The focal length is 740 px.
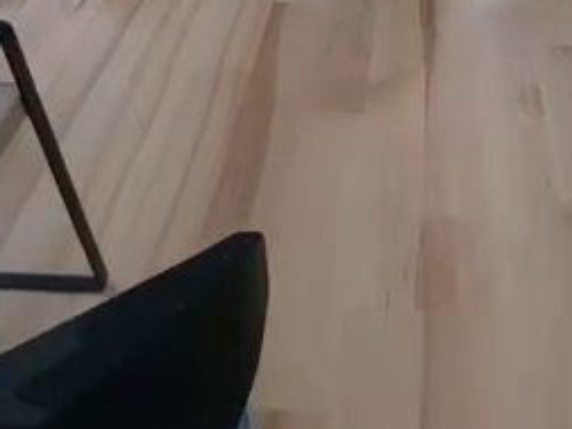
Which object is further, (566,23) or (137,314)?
(566,23)

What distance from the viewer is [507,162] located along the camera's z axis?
1.662ft

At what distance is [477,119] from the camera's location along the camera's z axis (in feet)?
1.77

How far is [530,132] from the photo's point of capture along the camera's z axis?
526mm

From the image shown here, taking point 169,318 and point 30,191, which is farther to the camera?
point 30,191

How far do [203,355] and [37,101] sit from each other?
301 millimetres

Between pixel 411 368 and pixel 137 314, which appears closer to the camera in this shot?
pixel 137 314

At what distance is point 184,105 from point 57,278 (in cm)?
16.6

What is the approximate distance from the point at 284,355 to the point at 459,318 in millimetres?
100

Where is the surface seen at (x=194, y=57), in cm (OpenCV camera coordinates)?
(-7.2, -12.8, 61.6)

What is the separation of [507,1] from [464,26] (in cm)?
6.5

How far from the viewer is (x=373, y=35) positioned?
2.050 feet

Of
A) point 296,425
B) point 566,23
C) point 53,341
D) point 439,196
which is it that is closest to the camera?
point 53,341

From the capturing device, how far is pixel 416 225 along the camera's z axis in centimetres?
47.4

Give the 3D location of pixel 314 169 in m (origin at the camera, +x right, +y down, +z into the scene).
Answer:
(0.021, -0.032, 0.516)

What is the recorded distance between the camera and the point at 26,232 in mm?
497

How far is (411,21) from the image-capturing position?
63.6 centimetres

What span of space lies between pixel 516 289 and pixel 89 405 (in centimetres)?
39.8

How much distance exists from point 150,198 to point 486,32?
1.046 feet

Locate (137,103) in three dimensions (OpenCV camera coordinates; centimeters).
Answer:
(-10.7, -8.4, 57.8)

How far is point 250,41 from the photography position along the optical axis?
0.63m

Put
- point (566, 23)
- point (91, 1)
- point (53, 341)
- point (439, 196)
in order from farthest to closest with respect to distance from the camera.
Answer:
point (91, 1) → point (566, 23) → point (439, 196) → point (53, 341)

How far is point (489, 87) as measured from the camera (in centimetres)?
56.5
